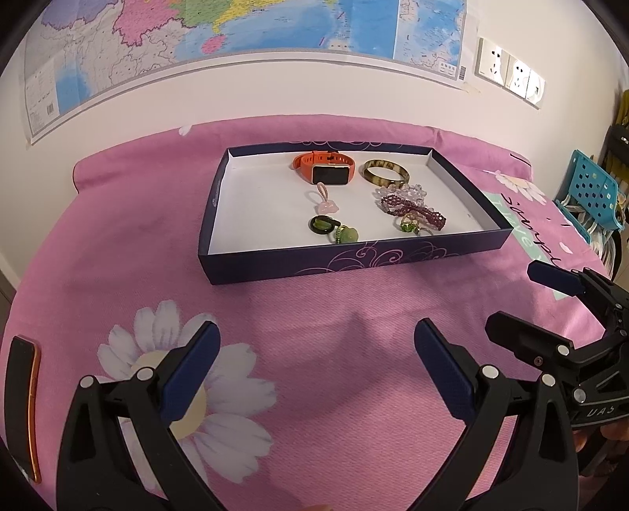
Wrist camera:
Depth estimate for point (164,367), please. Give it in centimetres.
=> 6.6 cm
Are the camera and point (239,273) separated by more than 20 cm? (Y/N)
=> N
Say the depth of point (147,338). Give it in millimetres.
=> 133 mm
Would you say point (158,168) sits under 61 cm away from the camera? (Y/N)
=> Y
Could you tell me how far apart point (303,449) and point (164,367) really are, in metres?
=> 0.087 m
